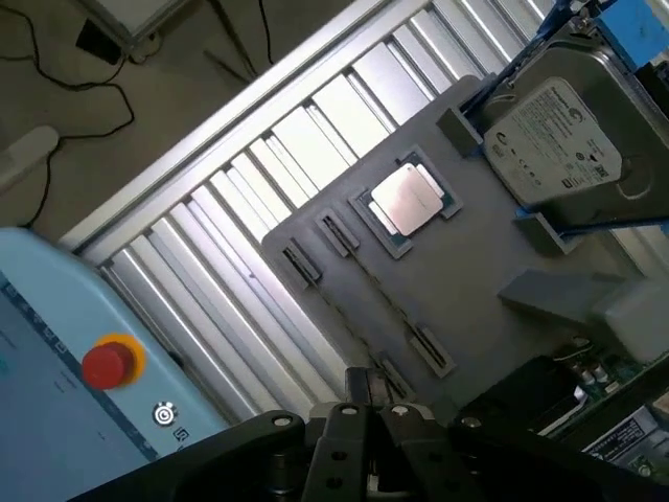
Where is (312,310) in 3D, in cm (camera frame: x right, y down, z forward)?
(-1.7, 4.2, 31.6)

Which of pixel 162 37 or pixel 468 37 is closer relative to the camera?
pixel 468 37

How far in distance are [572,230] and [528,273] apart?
0.04 meters

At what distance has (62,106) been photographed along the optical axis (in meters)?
1.18

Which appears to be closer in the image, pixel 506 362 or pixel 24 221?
pixel 506 362

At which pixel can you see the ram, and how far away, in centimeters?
[366,314], 31.2 centimeters

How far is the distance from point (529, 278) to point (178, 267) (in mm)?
266

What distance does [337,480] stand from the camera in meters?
0.08

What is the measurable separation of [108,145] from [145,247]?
3.404 feet

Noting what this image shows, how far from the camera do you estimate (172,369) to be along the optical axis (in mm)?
286

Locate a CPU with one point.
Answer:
(407, 200)

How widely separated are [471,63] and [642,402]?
11.24 inches

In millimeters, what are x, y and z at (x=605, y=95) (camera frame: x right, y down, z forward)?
(116, -68, 173)

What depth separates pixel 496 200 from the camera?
30.9 centimetres

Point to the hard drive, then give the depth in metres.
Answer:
[554,136], 0.218 metres

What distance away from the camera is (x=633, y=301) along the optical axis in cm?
17.4

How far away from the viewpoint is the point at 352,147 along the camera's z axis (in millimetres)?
317

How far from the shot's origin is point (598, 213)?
23.4 centimetres

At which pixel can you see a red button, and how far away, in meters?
[108, 363], 0.262 meters

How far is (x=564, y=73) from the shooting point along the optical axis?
184 millimetres

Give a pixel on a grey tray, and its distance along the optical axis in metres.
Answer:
(491, 251), 0.309 metres

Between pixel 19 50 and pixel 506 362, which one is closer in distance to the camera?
pixel 506 362
